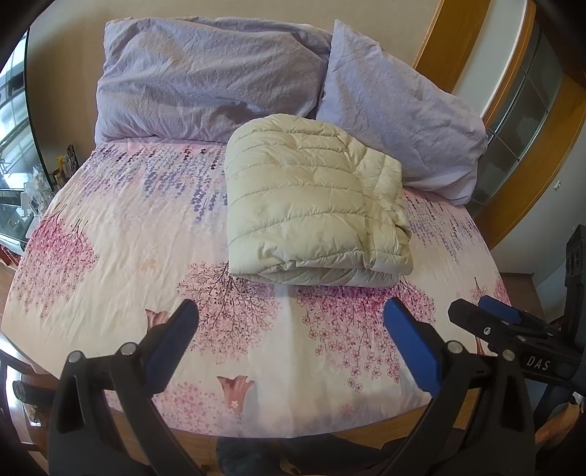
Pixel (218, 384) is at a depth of 0.197 m.
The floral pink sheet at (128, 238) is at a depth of 0.271 m.
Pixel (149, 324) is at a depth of 0.213 m.
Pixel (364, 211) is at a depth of 0.278 m.
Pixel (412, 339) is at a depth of 0.079 m.
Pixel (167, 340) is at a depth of 0.075 m.
